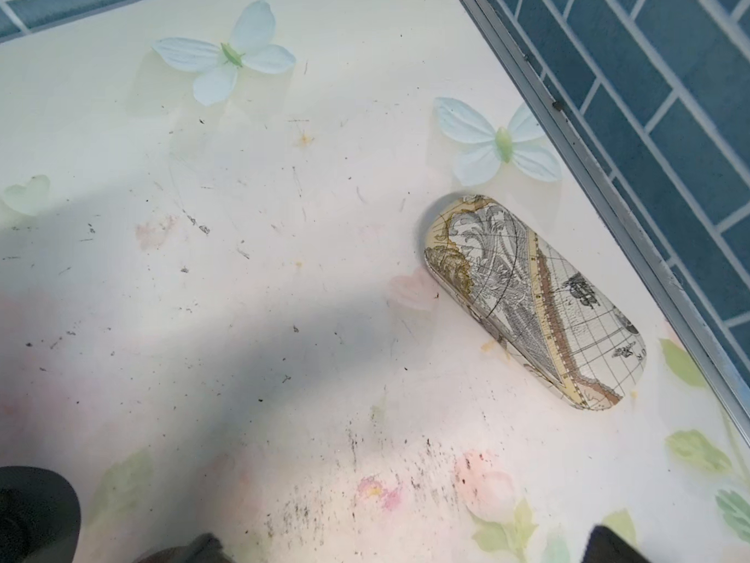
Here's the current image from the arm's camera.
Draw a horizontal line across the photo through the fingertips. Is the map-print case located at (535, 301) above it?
yes

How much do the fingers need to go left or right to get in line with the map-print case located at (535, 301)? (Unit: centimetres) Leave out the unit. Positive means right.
+8.7

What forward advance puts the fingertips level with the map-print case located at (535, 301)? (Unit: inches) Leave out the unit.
6.0

